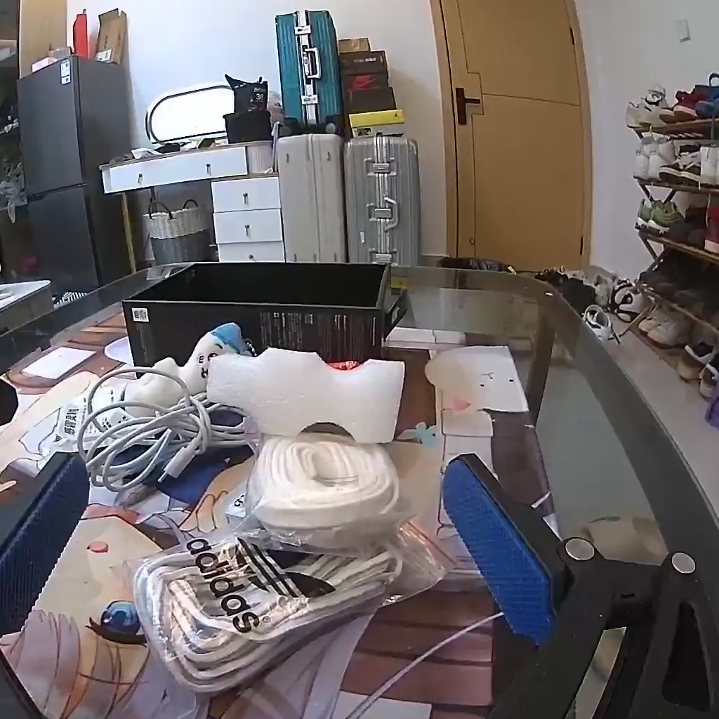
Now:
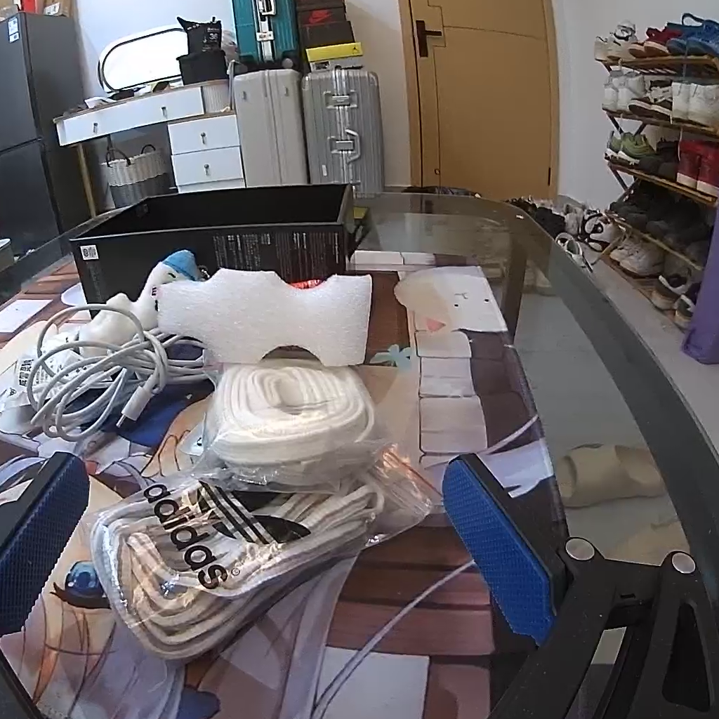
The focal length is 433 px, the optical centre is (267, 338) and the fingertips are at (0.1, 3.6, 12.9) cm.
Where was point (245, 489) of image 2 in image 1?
[280, 549]
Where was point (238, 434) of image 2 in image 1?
[278, 500]
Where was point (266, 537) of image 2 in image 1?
[295, 591]
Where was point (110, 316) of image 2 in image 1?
[157, 378]
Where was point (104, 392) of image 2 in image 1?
[148, 449]
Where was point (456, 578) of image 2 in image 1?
[461, 636]
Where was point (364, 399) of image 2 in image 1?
[391, 474]
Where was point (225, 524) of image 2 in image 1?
[259, 578]
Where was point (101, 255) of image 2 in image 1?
[151, 319]
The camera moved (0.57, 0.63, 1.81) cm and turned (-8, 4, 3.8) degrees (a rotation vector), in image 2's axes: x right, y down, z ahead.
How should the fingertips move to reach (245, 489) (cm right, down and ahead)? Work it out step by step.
Same point in image 1: (280, 549)
Lens distortion: too large to triangulate
Depth ≈ 13.4 cm
Right of the camera ≈ -0.7 cm
Down from the camera ≈ 4.9 cm
Offset = (right, down, depth) − fingertips = (-0.7, 4.9, 13.4) − (0.1, 3.6, 12.9) = (-0.8, 1.3, 0.5) cm
Between the fingers? maybe
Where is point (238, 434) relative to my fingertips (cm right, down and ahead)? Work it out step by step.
Same point in image 1: (278, 500)
Lens distortion: too large to triangulate
Depth ≈ 13.1 cm
Right of the camera = (x − centre x) × depth / focal length = (238 − 267) × 13.1 / 433 = -0.9 cm
Down from the camera = (y − centre y) × depth / focal length = (434 − 338) × 13.1 / 433 = 2.9 cm
Offset = (right, down, depth) − fingertips = (-0.9, 2.9, 13.1) − (0.1, 3.6, 12.9) = (-1.0, -0.7, 0.2) cm
Between the fingers? yes
